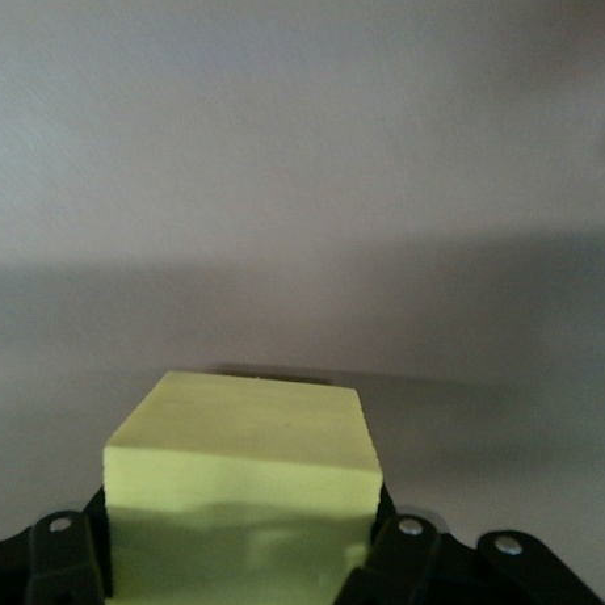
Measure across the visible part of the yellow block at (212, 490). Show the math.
Real size ≈ 6.2 cm
Edges: (105, 490), (378, 490)
Size in pixels = 378 - 105 = 273 px
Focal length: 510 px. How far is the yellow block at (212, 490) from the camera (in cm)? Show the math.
Distance from the camera = focal length · real size / size in pixels = 510 · 6.2 / 273 = 11.6 cm
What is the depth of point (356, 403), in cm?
15.8
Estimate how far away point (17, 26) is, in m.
0.165
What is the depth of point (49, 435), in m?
0.195
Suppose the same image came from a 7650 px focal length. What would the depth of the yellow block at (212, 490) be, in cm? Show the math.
Distance from the camera = focal length · real size / size in pixels = 7650 · 6.2 / 273 = 173.7 cm
